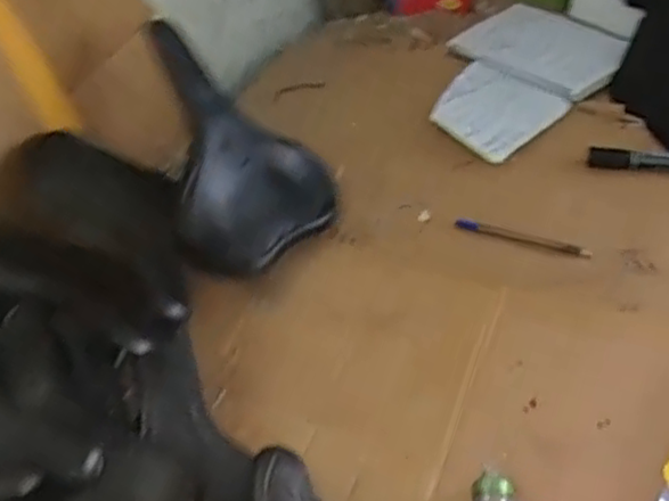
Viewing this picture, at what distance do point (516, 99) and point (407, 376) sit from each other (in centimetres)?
36.3

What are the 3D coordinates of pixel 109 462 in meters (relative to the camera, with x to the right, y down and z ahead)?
(-0.159, 0.150, 0.580)

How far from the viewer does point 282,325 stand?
2.367 ft

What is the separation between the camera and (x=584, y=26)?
3.058 ft

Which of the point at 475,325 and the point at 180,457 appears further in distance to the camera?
the point at 475,325

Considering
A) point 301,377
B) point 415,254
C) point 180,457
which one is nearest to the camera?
point 180,457

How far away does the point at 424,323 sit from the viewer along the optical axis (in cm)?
71.3

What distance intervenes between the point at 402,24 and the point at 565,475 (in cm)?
64.4

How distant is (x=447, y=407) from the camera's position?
2.185 feet

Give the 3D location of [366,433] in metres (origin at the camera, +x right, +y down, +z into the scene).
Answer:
(0.027, 0.149, 0.653)

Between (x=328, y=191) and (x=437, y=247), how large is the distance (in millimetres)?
123

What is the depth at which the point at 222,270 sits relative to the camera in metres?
0.725

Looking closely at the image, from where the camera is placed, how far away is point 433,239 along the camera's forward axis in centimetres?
77.7

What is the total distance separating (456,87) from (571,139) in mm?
144

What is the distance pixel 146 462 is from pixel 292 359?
0.161 metres

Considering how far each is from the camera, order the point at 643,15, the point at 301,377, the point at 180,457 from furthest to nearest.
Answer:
1. the point at 643,15
2. the point at 301,377
3. the point at 180,457

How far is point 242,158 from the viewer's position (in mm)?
736

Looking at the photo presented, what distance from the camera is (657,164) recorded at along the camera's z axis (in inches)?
30.65

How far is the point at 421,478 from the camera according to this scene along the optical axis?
0.633 metres

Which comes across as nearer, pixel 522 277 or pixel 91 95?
pixel 522 277

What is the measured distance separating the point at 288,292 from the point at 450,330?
155 millimetres

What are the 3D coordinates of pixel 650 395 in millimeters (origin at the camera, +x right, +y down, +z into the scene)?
(253, 116, 624)

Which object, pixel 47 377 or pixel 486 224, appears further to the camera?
pixel 486 224
